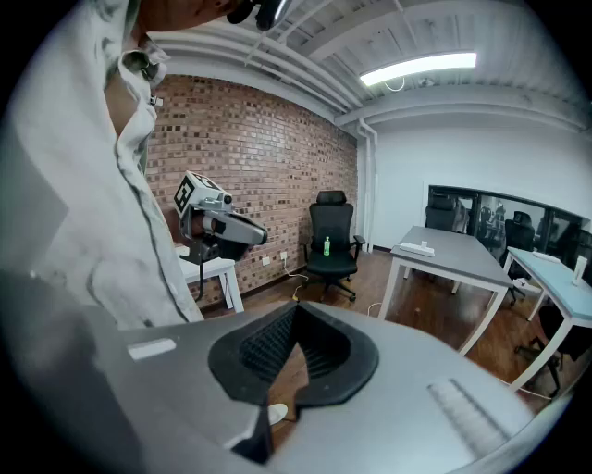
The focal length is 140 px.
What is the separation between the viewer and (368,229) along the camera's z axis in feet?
7.80

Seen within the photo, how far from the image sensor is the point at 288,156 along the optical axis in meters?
1.47

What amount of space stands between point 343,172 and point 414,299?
210.5 cm

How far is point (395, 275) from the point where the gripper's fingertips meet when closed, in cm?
94.3

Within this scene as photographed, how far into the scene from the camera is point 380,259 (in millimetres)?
2159

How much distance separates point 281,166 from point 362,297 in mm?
1685

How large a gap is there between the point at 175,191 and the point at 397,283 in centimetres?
249.0

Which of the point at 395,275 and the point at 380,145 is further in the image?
the point at 380,145

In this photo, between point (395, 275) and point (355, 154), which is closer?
point (395, 275)

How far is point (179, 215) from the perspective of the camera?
19.5cm

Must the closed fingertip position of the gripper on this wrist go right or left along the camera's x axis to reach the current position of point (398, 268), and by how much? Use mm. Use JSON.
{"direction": "right", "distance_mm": 635}

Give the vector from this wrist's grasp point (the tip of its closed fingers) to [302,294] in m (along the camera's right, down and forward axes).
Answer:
(0.047, 0.625, 1.360)

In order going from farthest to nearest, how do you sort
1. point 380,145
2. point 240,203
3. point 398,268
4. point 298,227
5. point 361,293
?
point 380,145, point 298,227, point 361,293, point 240,203, point 398,268

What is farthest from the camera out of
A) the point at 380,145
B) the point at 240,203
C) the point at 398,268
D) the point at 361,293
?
the point at 380,145

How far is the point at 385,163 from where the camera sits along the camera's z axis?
2.05 m

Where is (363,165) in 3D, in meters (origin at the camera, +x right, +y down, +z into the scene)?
(1.252, -1.322, 2.404)

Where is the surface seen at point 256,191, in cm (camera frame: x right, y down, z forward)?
(-41.1, -41.8, 131.3)

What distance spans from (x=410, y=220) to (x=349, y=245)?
1.40 metres

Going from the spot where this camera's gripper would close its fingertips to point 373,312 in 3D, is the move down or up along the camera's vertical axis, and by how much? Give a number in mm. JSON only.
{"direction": "down", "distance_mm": 706}

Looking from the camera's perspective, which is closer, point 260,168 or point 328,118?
point 260,168

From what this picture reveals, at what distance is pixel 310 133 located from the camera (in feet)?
5.28

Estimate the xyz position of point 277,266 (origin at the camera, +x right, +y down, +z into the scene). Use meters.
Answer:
(-0.255, 0.390, 1.630)

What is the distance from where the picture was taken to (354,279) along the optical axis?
1.70 m

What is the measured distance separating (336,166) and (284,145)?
997 millimetres

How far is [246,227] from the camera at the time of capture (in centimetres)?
17.5

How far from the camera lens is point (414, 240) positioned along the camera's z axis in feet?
3.11

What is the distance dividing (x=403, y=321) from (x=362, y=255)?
1.45 metres
